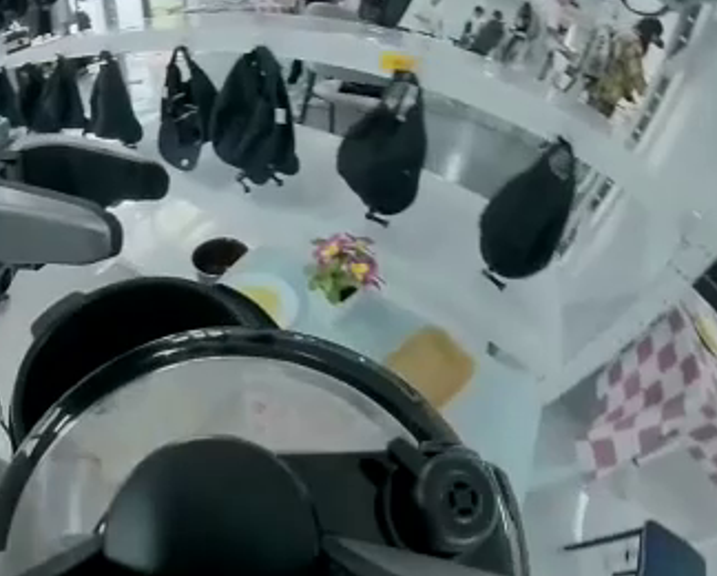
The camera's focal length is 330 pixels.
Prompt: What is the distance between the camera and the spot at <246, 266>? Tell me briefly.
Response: The spot at <246, 266> is at a depth of 24.8 inches.

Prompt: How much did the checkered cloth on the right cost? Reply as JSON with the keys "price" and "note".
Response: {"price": null, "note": "The photo doesn't show what the cloth cost."}

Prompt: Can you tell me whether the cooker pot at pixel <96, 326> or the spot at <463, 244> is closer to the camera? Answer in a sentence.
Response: Of the two, the cooker pot at pixel <96, 326> and the spot at <463, 244>, the one nearest the camera is the cooker pot at pixel <96, 326>.

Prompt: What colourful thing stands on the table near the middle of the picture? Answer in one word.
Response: Flowers

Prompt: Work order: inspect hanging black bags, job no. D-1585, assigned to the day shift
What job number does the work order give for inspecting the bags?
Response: The job number is D-1585.

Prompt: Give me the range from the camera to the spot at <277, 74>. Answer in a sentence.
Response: The distance between the lens and the spot at <277, 74> is 23.6 inches.

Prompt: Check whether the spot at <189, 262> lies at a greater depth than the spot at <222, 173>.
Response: Yep.

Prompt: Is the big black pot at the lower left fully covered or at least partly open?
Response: The pot is at least partly open, as its dark inside can be seen.

